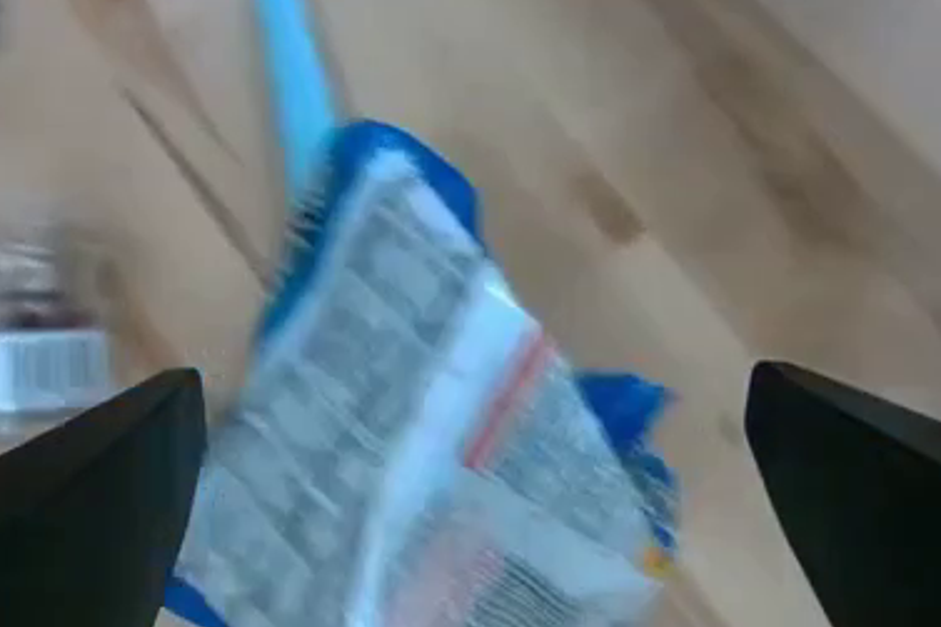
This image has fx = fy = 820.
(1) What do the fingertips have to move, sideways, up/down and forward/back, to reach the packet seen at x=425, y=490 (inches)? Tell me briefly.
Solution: 0.4in to the left, 1.2in down and 1.0in forward from the fingertips.
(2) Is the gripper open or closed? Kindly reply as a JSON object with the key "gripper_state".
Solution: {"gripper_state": "open"}
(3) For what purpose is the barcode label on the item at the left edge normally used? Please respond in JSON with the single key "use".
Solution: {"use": "identifying a product when it is scanned"}
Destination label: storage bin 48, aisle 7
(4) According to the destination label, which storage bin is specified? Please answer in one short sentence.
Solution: The label specifies storage bin 48.
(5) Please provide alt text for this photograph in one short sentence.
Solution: A blurred view from a gripper shows a crumpled packet with printed panels lying on a wood-grain surface.
